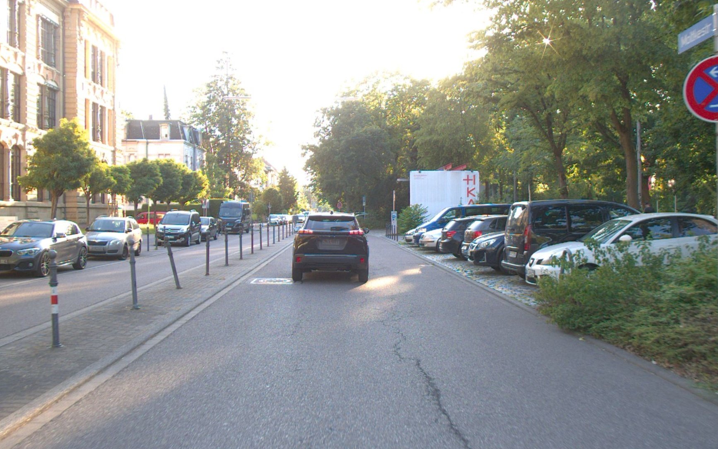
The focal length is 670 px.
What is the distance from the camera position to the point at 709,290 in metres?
7.01

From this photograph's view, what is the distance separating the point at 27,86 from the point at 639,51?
4061 centimetres

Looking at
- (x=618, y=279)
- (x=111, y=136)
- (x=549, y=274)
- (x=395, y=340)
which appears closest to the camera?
(x=395, y=340)

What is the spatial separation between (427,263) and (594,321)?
526 inches

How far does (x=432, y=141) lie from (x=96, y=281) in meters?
36.7

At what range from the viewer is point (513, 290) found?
1362 centimetres

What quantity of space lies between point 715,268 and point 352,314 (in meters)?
5.13

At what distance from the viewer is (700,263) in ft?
24.9

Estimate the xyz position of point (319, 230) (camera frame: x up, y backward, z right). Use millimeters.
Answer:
(-128, -14503, -858)

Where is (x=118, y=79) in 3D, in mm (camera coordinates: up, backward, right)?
(12502, -60497, -21799)

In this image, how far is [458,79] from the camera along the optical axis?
80.3ft

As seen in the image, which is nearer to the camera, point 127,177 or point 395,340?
point 395,340

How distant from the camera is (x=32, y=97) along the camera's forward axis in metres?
45.1

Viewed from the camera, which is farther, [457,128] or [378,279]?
[457,128]

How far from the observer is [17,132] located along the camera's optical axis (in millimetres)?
43557

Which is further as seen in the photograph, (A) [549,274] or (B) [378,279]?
(B) [378,279]

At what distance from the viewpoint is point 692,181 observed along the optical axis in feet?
97.1

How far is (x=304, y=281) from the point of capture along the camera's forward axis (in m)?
15.2

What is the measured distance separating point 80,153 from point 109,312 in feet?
91.6

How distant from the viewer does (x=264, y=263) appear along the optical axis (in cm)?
2054

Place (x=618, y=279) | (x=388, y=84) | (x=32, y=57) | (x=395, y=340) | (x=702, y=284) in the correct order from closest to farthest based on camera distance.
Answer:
1. (x=702, y=284)
2. (x=395, y=340)
3. (x=618, y=279)
4. (x=32, y=57)
5. (x=388, y=84)

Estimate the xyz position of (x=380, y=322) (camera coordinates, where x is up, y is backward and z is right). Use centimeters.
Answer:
(-136, -979, 31)

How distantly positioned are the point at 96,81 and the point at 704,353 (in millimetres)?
57100
